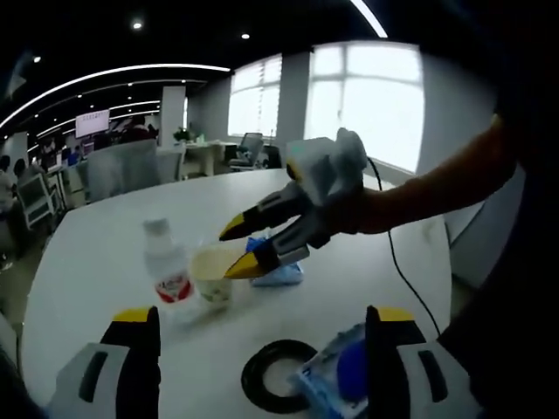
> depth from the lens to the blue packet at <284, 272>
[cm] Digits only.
34.5
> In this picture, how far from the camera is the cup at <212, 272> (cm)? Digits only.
25.3
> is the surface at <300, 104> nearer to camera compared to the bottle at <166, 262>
No
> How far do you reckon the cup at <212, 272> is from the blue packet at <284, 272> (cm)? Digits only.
14.5
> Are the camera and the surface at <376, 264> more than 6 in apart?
Yes
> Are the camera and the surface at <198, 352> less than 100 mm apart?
No
